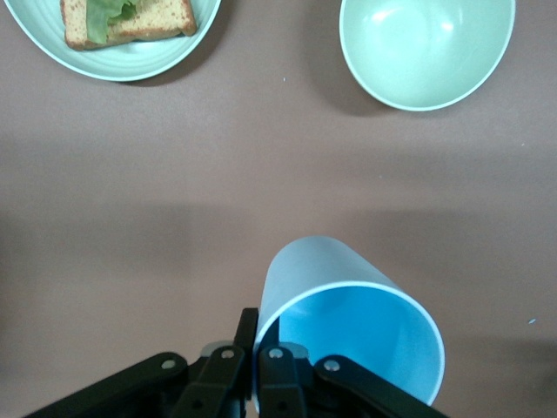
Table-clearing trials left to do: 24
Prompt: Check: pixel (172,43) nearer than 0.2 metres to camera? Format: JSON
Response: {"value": false}

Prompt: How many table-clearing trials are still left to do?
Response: There are 24 table-clearing trials left to do.

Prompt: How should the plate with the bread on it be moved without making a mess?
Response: Keep it level and move it slowly so the bread and leaf don't slide off.

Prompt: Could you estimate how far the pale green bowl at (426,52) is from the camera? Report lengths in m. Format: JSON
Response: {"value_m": 0.305}

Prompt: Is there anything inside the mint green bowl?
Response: No, the bowl looks empty.

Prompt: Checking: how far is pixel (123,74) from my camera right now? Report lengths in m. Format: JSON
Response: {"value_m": 0.306}

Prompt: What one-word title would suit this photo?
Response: Tableware

